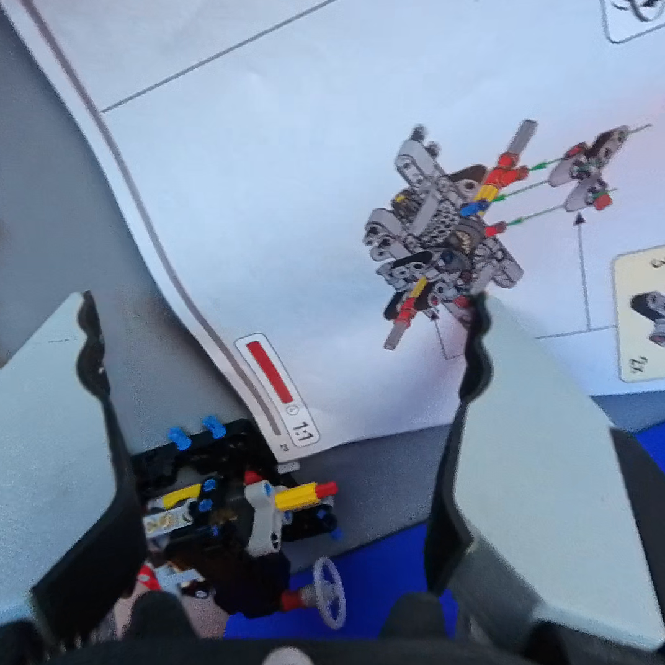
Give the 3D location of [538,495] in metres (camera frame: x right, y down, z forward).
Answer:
(0.030, 0.024, 0.077)

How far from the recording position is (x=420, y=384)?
0.565 feet

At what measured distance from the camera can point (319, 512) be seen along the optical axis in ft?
0.627

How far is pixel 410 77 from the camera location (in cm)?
11.6

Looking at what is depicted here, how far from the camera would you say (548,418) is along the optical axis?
0.093 meters

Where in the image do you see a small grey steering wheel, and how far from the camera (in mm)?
[329,592], 176 mm

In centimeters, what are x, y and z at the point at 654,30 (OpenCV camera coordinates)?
(6.6, -6.3, 11.2)

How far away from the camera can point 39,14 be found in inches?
4.18

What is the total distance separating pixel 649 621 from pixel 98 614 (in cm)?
6.9

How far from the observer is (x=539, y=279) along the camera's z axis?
0.485 ft

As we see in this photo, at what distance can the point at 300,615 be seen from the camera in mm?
217

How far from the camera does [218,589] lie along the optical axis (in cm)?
16.9
